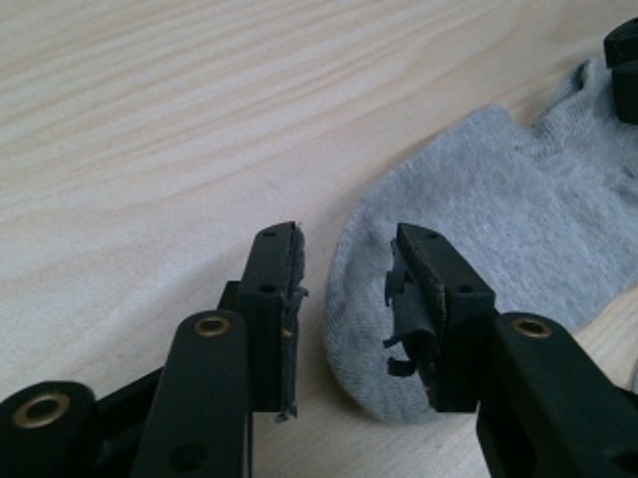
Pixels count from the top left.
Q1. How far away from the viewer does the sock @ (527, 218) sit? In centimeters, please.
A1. about 14.5 centimetres

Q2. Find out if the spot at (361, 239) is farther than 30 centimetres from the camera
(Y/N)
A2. N

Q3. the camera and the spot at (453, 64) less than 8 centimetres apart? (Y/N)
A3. N

